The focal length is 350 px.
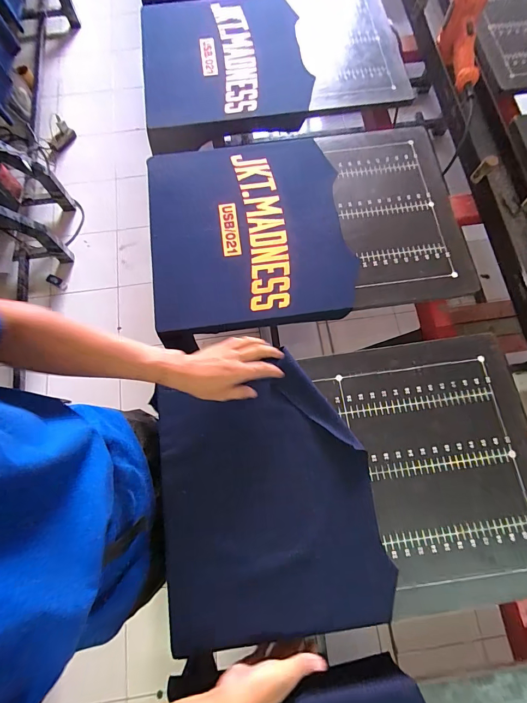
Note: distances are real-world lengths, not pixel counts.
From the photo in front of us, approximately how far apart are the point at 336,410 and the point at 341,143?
0.580 metres

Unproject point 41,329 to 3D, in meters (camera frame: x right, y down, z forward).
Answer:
(-0.261, -0.026, 0.409)

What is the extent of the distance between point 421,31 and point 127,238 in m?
1.467

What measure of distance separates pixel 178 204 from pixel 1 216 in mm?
1144

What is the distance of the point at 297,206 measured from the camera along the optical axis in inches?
27.98

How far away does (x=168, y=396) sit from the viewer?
0.585 meters

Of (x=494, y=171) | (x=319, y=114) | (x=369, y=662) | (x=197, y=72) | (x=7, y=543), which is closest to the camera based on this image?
(x=7, y=543)

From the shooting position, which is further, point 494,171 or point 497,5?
point 497,5

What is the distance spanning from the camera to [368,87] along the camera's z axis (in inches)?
32.00

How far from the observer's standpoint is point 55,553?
0.319 meters

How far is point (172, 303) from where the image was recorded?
2.140ft

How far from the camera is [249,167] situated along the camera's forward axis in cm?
74.1

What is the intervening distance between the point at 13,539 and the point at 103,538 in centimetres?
15.1

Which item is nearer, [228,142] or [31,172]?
[228,142]

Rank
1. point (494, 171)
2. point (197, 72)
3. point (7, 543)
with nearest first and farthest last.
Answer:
point (7, 543) < point (494, 171) < point (197, 72)

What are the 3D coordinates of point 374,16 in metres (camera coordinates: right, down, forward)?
(0.287, -0.868, 0.901)

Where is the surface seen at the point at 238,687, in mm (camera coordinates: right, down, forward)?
(-32, 422, 436)

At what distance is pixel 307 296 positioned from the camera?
2.113 ft

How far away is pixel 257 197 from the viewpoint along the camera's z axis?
71.8 centimetres

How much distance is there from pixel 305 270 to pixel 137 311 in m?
1.263

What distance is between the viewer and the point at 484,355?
61.2 centimetres

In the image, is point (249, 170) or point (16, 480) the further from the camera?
point (249, 170)

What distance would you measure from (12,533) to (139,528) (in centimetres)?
28.9
